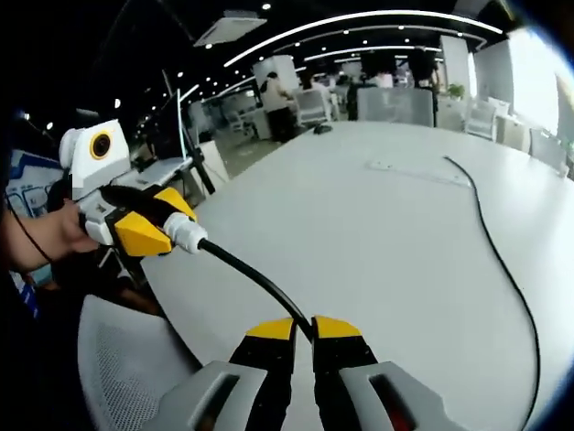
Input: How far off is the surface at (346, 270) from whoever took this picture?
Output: approx. 0.269 metres
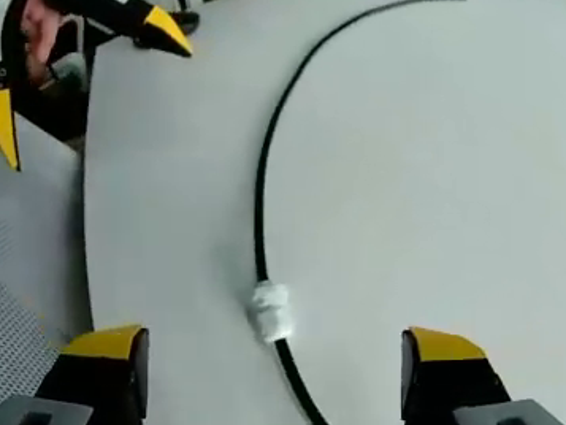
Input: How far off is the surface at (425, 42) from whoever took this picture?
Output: approx. 0.331 metres
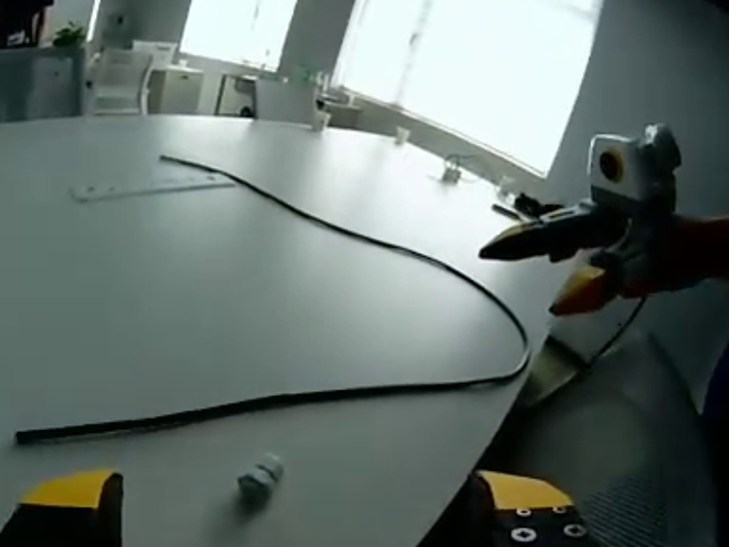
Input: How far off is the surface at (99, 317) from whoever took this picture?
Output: approx. 0.296 metres
